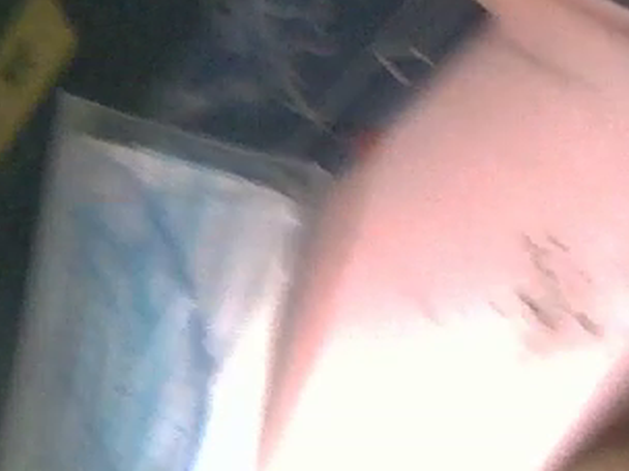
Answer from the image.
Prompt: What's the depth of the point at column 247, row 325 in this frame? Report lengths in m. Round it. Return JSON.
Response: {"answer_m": 0.17}

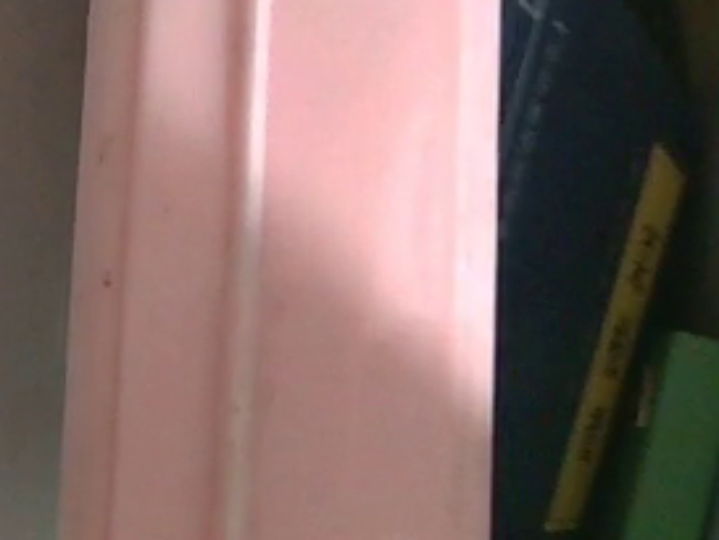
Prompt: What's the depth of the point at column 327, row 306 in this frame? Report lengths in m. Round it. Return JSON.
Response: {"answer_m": 0.06}

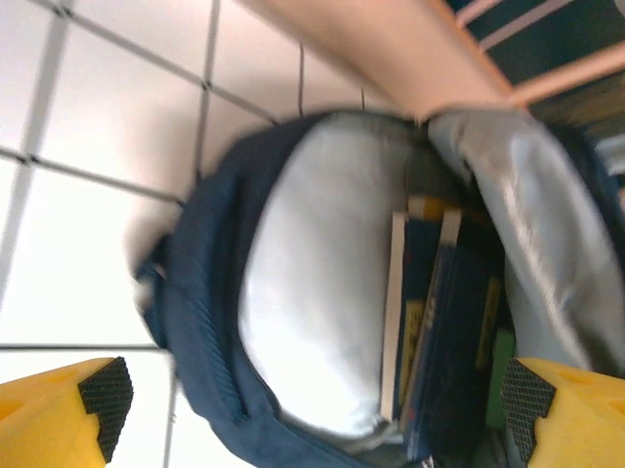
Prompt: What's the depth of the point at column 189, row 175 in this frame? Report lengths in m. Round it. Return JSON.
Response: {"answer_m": 0.28}

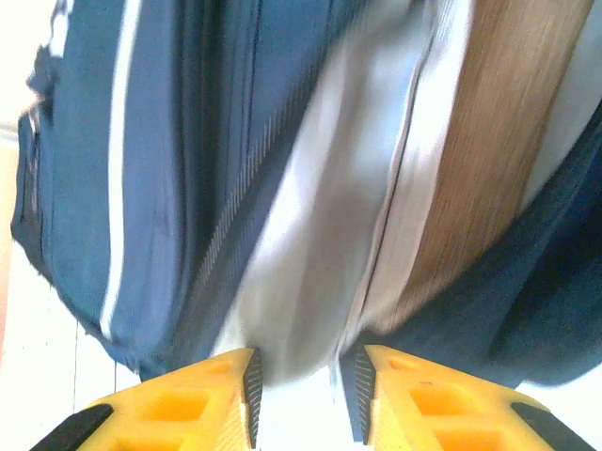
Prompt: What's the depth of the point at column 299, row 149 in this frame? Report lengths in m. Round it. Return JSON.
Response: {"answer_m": 0.08}

